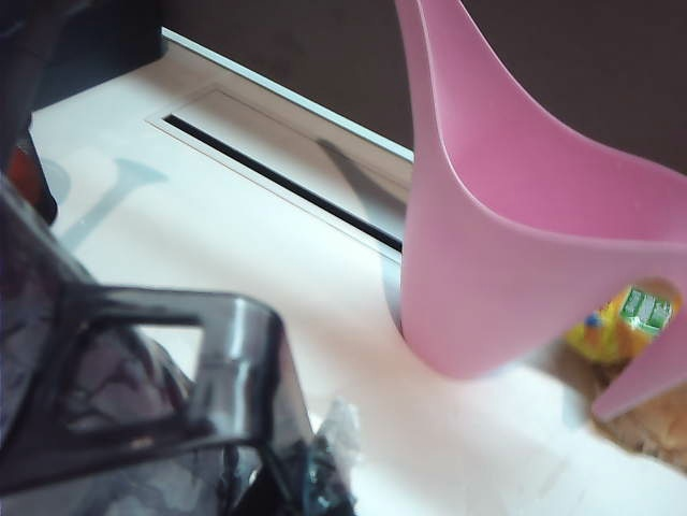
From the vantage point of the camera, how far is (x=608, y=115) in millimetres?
429

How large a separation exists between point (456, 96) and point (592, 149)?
9.3 centimetres

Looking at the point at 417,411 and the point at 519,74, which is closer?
the point at 417,411

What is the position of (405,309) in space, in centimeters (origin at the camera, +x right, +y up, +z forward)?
(4.5, -4.3, 39.5)

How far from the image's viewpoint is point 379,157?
58.2 centimetres

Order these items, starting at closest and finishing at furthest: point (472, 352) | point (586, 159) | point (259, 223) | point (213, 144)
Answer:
point (586, 159) < point (472, 352) < point (259, 223) < point (213, 144)

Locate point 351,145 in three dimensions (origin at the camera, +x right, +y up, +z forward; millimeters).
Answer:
(2, 133, 589)

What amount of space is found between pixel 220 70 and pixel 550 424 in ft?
1.85

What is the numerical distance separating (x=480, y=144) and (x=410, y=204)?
6.3 centimetres

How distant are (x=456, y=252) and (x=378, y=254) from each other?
0.18 metres

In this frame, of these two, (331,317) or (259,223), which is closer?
(331,317)

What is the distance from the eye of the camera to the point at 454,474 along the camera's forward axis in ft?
1.14

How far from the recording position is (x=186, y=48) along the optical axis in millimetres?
664

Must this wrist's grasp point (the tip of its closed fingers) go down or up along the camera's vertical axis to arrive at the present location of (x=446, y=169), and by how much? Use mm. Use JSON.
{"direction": "up", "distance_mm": 85}

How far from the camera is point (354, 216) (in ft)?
1.67

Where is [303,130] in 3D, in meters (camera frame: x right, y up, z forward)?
(-0.056, 0.152, 0.592)

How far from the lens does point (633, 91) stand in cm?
40.7

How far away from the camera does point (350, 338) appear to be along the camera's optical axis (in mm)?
408

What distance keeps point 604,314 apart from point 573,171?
13.6 cm

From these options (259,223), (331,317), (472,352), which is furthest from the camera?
(259,223)

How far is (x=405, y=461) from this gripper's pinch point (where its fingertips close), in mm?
278

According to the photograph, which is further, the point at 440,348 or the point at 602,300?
the point at 440,348

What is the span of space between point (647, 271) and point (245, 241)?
328 mm

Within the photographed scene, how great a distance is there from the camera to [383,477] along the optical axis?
1.107 ft

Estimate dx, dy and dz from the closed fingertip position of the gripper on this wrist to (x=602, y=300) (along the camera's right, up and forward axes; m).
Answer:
(0.153, 0.012, 0.184)

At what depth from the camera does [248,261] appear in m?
0.44

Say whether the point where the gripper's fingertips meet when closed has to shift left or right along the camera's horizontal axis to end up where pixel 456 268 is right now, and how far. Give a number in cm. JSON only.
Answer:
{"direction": "right", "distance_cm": 7.6}
